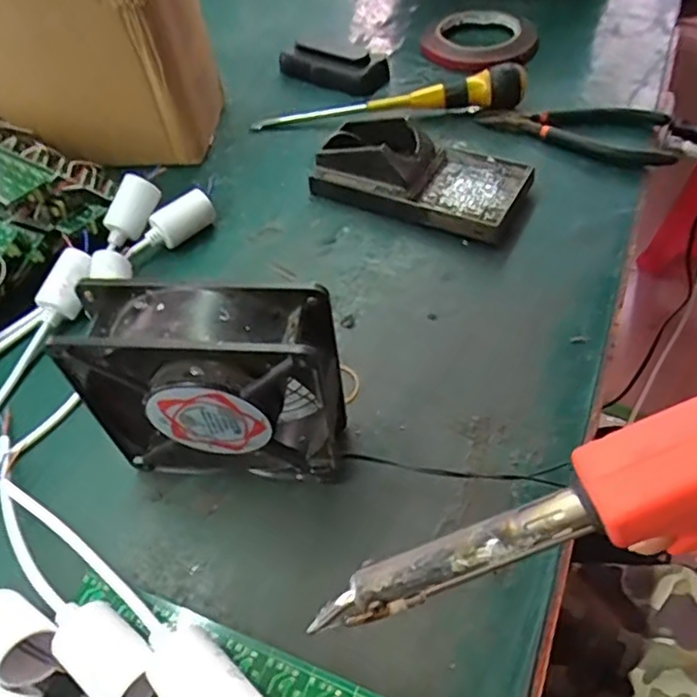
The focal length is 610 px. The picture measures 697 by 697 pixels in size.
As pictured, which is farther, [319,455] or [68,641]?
[319,455]

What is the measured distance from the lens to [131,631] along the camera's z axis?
0.875ft

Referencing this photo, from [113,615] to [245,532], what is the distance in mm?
76

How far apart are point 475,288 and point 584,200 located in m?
0.125

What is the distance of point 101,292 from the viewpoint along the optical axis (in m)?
0.286

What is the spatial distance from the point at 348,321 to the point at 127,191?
0.202 m

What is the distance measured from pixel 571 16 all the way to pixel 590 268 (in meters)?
0.357

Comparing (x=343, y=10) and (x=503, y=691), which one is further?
(x=343, y=10)

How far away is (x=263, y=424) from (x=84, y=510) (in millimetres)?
131

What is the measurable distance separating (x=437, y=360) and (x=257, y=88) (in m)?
0.404

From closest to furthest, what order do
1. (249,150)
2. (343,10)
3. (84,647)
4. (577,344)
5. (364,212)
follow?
(84,647), (577,344), (364,212), (249,150), (343,10)

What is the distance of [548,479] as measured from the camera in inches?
12.66

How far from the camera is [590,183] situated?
47.4cm

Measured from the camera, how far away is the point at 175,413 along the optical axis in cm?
29.5

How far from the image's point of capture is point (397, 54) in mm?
624

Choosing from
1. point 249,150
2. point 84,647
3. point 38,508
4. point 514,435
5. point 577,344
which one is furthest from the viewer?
point 249,150

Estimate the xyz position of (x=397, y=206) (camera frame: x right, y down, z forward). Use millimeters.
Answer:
(37, -107, 459)

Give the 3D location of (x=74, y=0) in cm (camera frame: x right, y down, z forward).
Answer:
(-18.9, -24.1, 42.2)

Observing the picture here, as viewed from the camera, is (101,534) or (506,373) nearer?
(101,534)

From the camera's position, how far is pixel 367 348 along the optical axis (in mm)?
394

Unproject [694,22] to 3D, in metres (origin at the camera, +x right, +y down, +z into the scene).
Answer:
(0.922, -0.866, 1.624)

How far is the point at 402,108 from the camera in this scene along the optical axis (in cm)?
54.1

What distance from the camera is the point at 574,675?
0.407 meters
